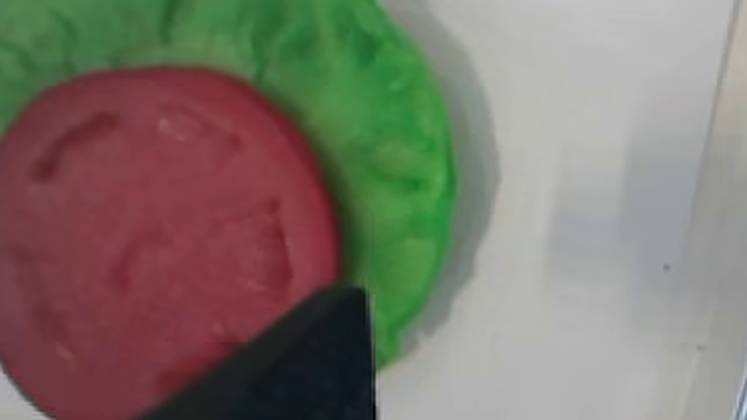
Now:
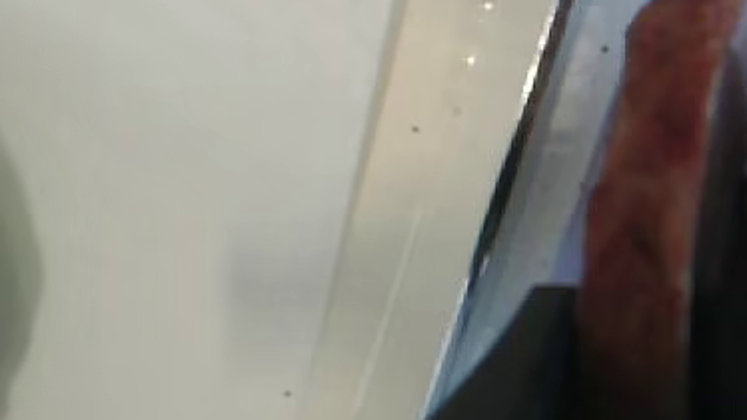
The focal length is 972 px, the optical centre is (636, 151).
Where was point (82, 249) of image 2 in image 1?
[526, 153]
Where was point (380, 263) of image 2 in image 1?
[732, 163]
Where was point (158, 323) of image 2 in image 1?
[575, 209]
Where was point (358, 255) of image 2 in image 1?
[716, 156]
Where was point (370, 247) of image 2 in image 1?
[725, 150]
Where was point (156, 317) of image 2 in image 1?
[574, 204]
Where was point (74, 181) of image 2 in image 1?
[521, 103]
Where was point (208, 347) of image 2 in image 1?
[609, 228]
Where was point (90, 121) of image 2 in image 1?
[532, 59]
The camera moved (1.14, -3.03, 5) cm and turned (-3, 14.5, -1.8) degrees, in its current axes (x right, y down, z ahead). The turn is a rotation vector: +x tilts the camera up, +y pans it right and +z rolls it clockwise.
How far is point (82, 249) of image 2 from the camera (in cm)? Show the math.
In image 1: (526, 153)
Lens distortion: small
With the camera's turn undone = (526, 153) rotated by (3, -14.5, 1.8) degrees = (264, 93)
Parallax in x = 264 − 82 = 182 px
Pixels from centre = 264 − 636 = -372 px
Depth = (focal length × move right − pixels from centre × move ahead) / parallax = (972 × 1.14 − (-372) × 5) / 182 = (1108.08 − (-1860)) / 182 = 2968.08 / 182 = 16.3 cm
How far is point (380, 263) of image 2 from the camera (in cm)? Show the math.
In image 1: (732, 163)
Lens distortion: small
With the camera's turn undone = (732, 163) rotated by (3, -14.5, 1.8) degrees = (485, 111)
Parallax in y = 111 − 263 = -152 px
Pixels from centre = 111 − 151 = -40 px
Depth = (focal length × move down − pixels from centre × move ahead) / parallax = (972 × (-3.03) − (-40) × 5) / (-152) = (-2945.16 − (-200)) / (-152) = -2745.16 / (-152) = 18.1 cm
